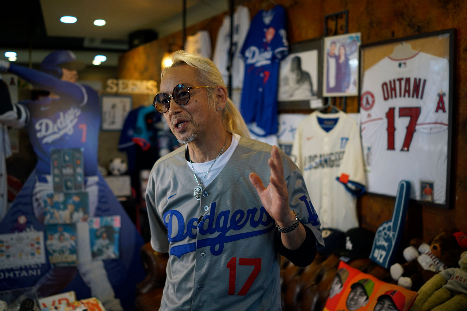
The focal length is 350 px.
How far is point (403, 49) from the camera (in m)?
2.29
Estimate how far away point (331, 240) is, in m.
2.52
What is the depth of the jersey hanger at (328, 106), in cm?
281.8
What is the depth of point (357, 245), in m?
2.40
